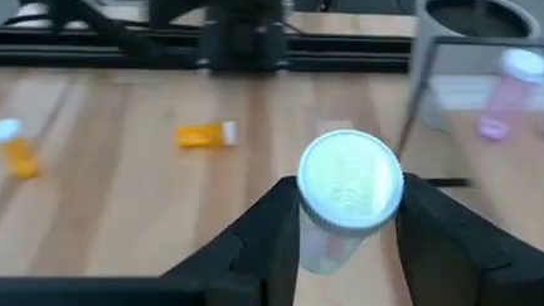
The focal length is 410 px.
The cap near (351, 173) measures 2.4 cm across.
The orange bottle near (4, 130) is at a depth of 37.2 cm.
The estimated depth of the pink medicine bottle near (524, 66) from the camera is 25.1 cm.
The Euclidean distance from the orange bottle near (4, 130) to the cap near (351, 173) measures 40.0 cm.
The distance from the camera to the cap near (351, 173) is 9.3 cm.
